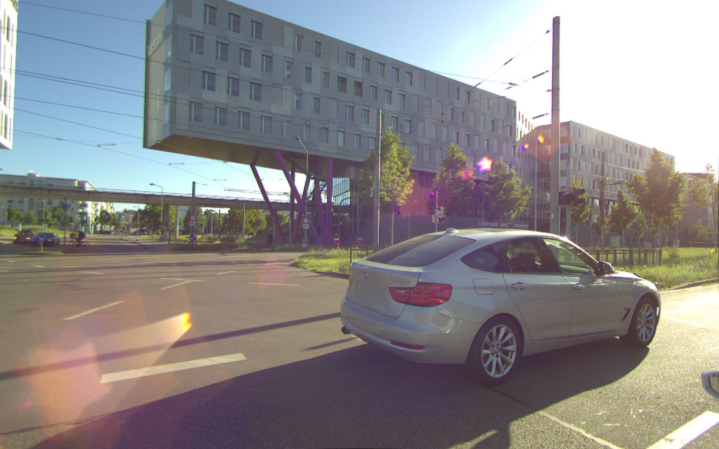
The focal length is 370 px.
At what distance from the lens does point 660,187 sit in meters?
22.3

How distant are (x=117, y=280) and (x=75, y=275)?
6.18ft

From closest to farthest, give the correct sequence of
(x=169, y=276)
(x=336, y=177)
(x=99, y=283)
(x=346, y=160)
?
1. (x=99, y=283)
2. (x=169, y=276)
3. (x=346, y=160)
4. (x=336, y=177)

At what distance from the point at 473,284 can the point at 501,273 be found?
49 centimetres

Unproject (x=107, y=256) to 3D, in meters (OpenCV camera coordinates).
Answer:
(-12.33, 1.35, 17.85)

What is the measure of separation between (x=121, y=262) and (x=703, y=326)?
17765 millimetres

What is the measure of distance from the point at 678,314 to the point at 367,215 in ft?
167

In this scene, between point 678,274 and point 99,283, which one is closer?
point 99,283

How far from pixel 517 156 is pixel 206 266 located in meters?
74.4

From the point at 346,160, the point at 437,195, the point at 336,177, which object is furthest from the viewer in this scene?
the point at 336,177

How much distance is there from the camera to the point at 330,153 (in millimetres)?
51227

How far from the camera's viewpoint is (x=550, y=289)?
4.06m

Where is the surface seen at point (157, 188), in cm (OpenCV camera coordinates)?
(-3264, -586, 5865)

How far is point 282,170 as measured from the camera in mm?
47969

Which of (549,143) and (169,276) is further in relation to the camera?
(549,143)

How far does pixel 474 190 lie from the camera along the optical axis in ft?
159

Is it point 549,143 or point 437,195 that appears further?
point 437,195

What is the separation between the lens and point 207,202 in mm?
62142

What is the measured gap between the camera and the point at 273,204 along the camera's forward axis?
6895 centimetres

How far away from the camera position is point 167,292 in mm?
8041

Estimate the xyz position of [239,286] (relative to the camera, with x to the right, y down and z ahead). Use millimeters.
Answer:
(-3052, 1422, 9178)

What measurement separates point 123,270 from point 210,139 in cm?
3566

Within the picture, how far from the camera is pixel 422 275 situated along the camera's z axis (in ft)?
10.9
